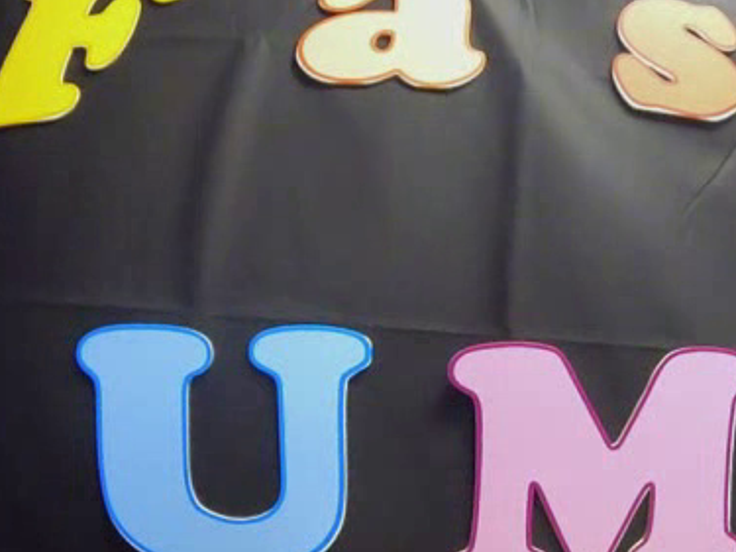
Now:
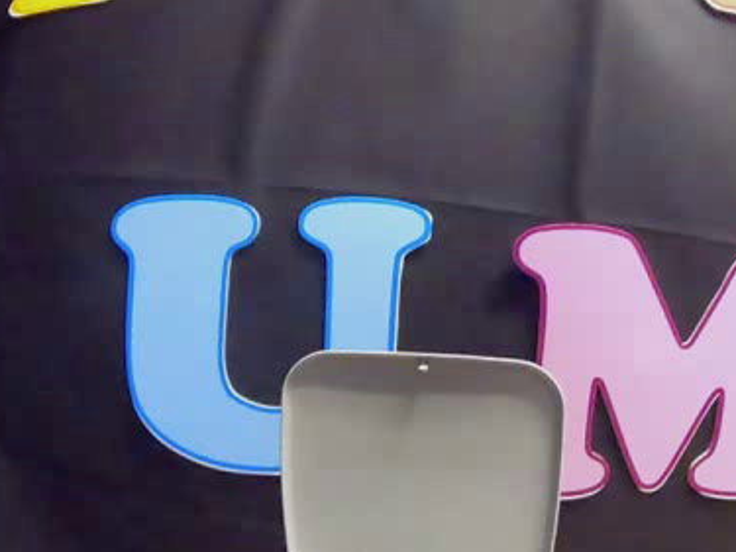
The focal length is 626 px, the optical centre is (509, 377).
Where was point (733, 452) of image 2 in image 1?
[667, 538]
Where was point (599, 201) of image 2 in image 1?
[527, 316]
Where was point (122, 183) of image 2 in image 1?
[85, 311]
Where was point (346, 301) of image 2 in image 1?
[297, 424]
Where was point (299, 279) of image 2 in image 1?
[252, 404]
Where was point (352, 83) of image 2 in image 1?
[291, 210]
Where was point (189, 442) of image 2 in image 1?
[163, 550]
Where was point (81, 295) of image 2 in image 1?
[53, 416]
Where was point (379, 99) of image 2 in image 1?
[317, 225]
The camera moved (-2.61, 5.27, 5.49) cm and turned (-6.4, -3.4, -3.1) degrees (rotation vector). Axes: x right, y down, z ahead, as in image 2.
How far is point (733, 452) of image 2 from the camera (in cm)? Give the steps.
Same point in image 1: (667, 538)
Lens distortion: too large to triangulate
Depth by eye ≈ 65.1 cm
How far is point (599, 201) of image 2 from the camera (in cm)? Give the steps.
Same point in image 1: (527, 316)
Lens distortion: too large to triangulate
Depth by eye ≈ 60.0 cm
